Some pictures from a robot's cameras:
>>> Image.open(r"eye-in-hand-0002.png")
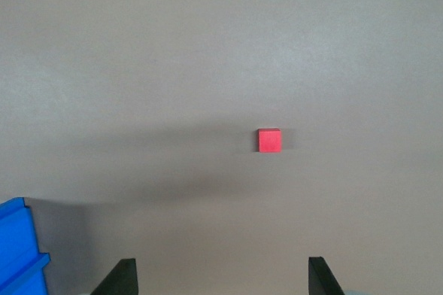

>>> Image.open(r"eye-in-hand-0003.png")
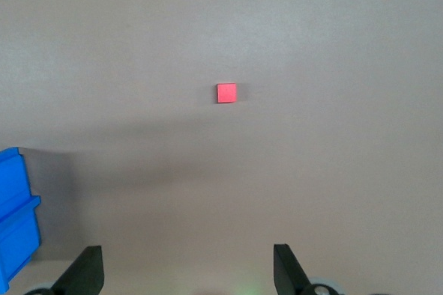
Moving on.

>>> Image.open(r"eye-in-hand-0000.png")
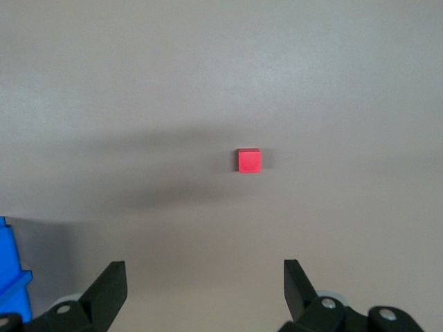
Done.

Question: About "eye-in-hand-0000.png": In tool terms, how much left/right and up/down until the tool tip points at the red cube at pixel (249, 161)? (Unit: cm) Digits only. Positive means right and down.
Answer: (+5.6, -3.7)

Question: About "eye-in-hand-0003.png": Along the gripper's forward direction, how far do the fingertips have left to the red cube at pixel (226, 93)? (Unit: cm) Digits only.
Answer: 41.0

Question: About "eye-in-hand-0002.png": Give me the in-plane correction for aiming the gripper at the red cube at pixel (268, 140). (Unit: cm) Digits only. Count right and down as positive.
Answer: (+5.6, -4.9)

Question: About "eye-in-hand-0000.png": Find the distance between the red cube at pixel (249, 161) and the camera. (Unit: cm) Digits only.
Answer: 43.4

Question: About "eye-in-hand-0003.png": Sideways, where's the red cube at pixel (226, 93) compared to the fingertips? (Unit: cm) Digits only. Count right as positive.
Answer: +5.1

